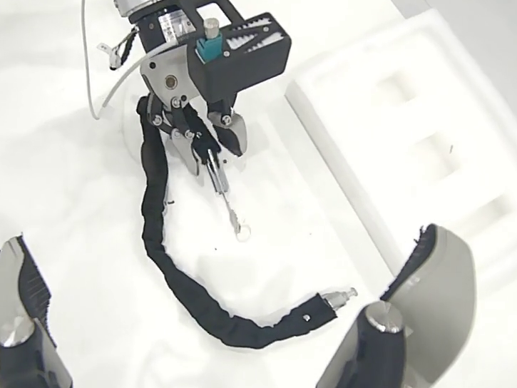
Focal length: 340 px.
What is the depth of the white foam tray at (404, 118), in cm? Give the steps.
Actual span ~ 31.7 cm
Opposite edges: (360, 41), (508, 280)
Span in pixels = sqrt((508 - 360)**2 + (280 - 41)**2) = 281 px
Distance from the camera = focal length * actual span / span in pixels = 340 * 31.7 / 281 = 38.4 cm
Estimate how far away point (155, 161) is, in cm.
40.1
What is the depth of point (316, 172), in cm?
41.3
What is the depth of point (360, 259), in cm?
39.4
